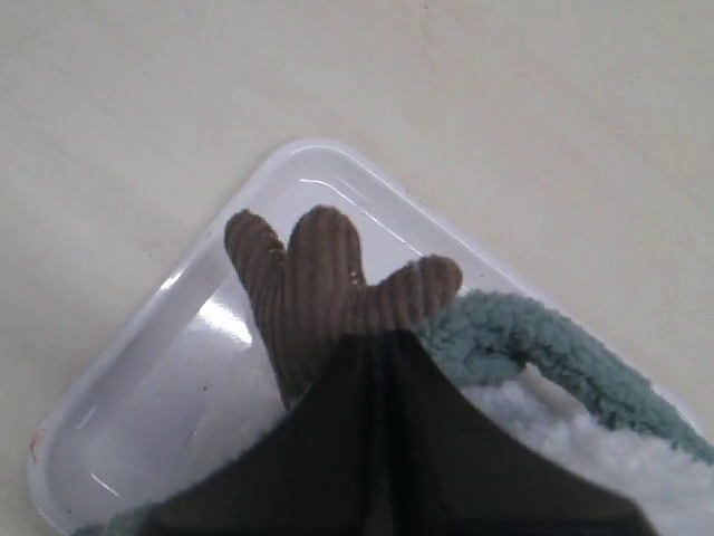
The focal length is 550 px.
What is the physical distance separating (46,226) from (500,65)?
0.793 feet

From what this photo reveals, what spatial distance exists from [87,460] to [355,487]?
7.99 inches

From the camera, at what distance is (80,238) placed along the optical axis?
241 millimetres

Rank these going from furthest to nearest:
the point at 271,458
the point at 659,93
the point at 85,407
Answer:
the point at 659,93, the point at 85,407, the point at 271,458

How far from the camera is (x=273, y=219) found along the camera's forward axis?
260 millimetres

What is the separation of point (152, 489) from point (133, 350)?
5.7 cm

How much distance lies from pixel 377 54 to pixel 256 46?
63 millimetres

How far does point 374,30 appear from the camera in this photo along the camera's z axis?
293 millimetres

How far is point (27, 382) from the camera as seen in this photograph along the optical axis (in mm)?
225

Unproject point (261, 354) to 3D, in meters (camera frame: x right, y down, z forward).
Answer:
(-0.042, 0.049, 0.246)

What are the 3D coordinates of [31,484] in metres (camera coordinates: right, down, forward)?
(-0.127, 0.093, 0.217)

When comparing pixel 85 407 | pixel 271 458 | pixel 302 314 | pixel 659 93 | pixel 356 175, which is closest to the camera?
pixel 271 458

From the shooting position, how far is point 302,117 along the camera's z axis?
10.81 inches

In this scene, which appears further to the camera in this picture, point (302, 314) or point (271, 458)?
point (302, 314)

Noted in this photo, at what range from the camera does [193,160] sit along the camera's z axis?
0.848 feet

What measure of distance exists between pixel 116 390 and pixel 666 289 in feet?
0.91

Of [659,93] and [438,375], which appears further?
[659,93]

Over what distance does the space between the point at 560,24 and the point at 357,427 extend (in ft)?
1.02

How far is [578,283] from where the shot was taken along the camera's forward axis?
0.29 meters

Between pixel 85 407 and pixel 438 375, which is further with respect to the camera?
pixel 85 407

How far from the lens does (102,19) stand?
26.3 centimetres

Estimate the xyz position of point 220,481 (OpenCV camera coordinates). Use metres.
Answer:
(-0.016, 0.027, 0.064)

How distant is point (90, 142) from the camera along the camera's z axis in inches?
9.86
